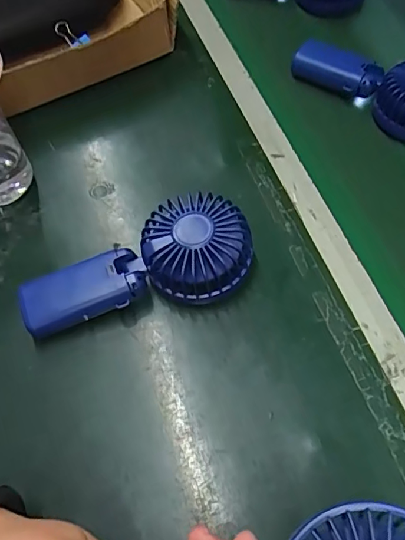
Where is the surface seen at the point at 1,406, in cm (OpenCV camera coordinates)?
(-14.6, 9.9, 34.1)

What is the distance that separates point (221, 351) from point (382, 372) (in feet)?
0.395

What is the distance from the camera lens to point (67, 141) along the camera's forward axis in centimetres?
47.8

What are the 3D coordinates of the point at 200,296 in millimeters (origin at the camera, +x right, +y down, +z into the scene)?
(-2, 20, 360)

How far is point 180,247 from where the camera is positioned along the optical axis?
1.147ft

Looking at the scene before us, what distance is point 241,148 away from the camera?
45.0 centimetres

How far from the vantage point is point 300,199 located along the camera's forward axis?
42.8cm

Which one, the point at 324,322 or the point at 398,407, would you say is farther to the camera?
the point at 324,322

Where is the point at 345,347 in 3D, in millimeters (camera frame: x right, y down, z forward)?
(108, 59, 351)

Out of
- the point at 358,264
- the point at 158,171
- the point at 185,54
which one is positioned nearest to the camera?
the point at 358,264

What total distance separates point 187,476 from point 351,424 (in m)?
0.119

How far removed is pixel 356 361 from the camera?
0.345 metres

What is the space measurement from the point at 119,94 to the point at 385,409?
0.408 meters

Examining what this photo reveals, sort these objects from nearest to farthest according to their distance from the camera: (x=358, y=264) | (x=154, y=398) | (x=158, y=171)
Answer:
(x=154, y=398), (x=358, y=264), (x=158, y=171)

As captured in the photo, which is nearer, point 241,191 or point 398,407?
point 398,407

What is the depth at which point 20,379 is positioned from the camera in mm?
350

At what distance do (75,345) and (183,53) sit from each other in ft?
1.152

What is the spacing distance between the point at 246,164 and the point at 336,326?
0.583 feet

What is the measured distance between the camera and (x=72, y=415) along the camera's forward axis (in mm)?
337

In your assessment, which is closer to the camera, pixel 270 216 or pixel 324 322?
pixel 324 322

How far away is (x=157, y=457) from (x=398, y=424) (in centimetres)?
16.9

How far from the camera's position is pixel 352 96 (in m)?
0.505

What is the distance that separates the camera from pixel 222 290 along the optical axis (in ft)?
1.186
